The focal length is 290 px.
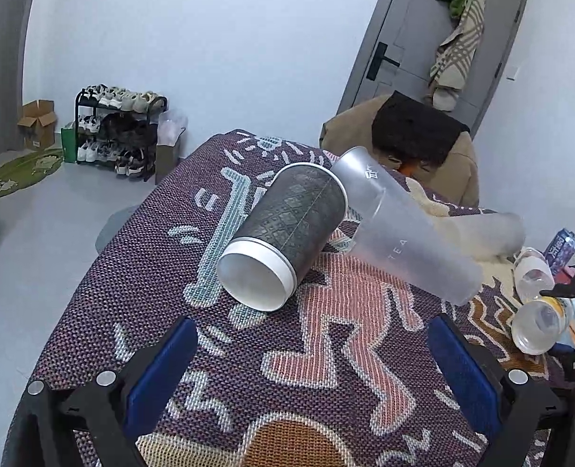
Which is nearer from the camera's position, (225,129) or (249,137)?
(249,137)

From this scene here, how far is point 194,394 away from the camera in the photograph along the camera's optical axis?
165 mm

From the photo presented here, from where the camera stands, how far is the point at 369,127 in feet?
3.178

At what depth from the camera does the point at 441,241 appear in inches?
11.62

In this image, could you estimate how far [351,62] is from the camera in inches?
55.92

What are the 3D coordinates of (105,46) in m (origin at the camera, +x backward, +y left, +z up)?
(-1.353, 1.246, 1.233)

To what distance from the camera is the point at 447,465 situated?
5.68 inches

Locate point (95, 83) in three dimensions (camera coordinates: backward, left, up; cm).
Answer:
(-150.1, 136.4, 103.8)

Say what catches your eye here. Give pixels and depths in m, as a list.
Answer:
- dark patterned cup [285,235]: 0.226 m
- long frosted cup [406,241]: 0.286 m

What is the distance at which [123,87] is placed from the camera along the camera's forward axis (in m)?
1.533

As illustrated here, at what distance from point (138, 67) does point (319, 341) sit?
1.953m

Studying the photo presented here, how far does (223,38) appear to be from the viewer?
1.374 metres

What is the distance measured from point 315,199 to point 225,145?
0.227 meters

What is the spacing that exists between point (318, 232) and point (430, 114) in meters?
0.899

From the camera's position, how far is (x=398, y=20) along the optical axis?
4.033 feet

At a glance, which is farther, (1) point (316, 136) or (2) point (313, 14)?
(1) point (316, 136)

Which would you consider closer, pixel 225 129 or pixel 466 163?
pixel 466 163

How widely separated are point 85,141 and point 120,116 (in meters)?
0.357
